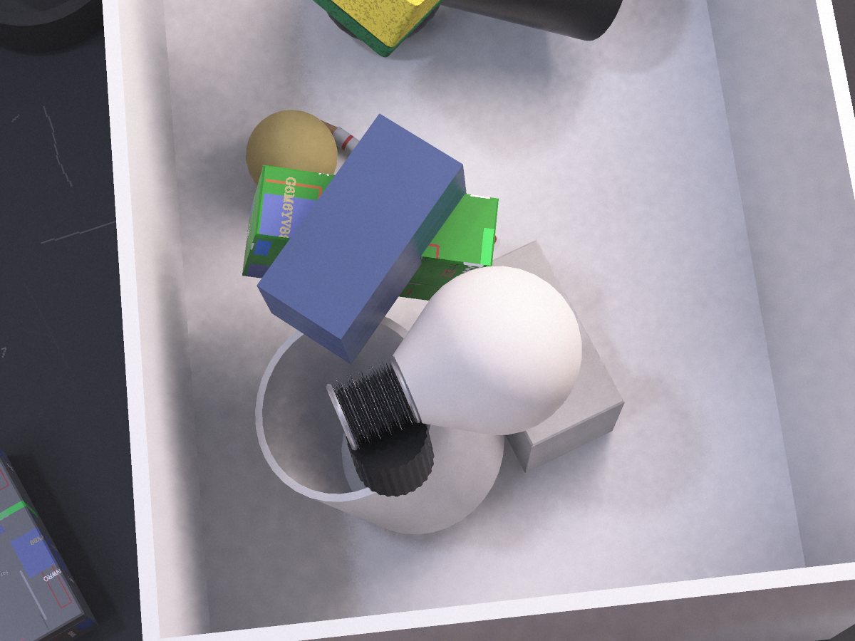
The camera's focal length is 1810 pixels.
The range from the camera to the cap seen at (395, 459) is 25.0 inches.
Comparing how far the bulb seen at (473, 360) and the surface at (181, 5) are from the camera, the farther is the surface at (181, 5).
The range from the camera to the block seen at (363, 238) is 25.0 inches.
